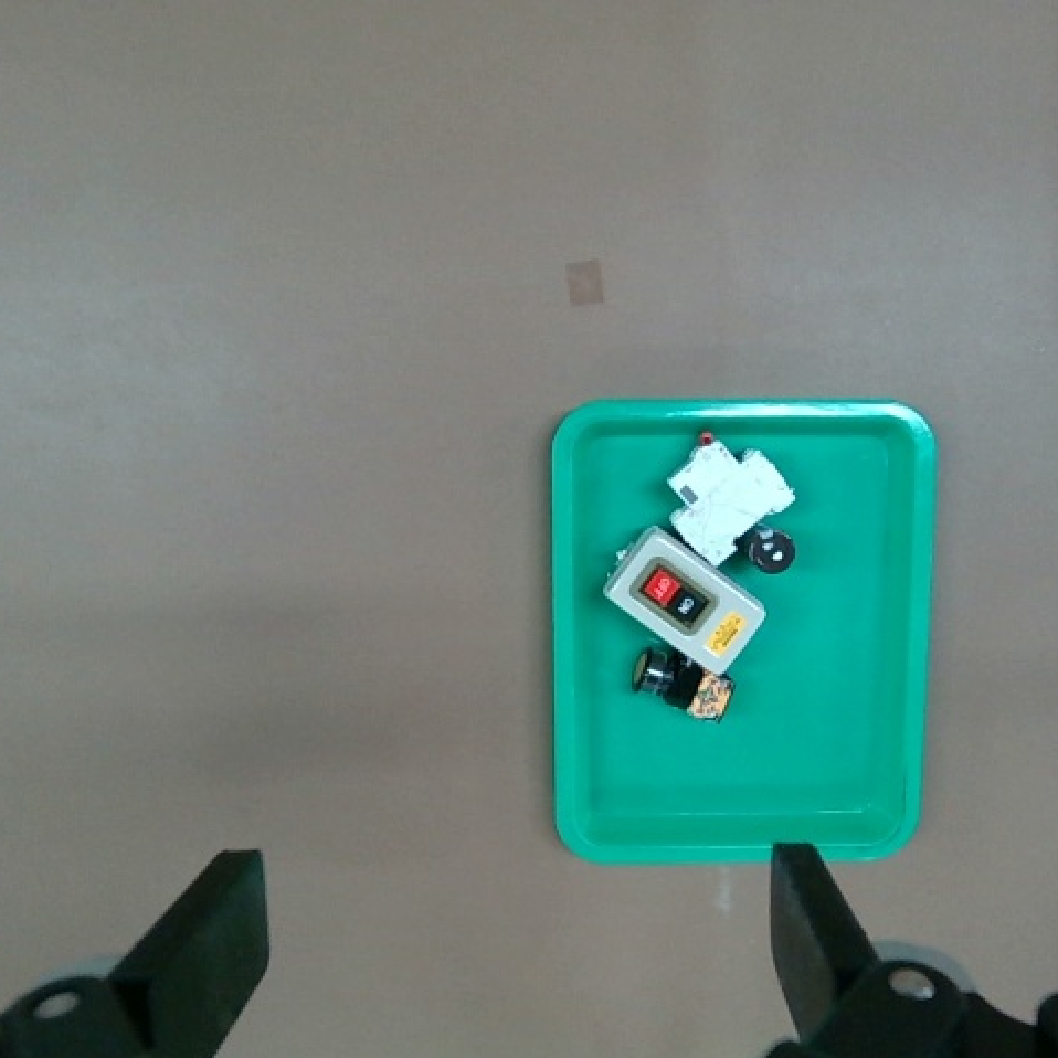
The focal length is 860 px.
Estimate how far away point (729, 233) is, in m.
0.59
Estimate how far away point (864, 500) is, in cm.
61.2
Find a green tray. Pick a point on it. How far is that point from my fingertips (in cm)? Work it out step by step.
Where the fingertips would meet: at (523, 863), depth ≈ 16.4 cm
Green tray: at (813, 760), depth ≈ 63.6 cm
Ahead = object depth - fingertip depth = 63.6 - 16.4 = 47.2 cm
Right of the fingertips ≈ 18.7 cm
Down from the fingertips ≈ 10.2 cm
Straight-line distance = √(ahead² + right² + down²) = √(47.2² + 18.7² + 10.2²) = 51.8 cm
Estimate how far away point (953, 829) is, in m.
0.65
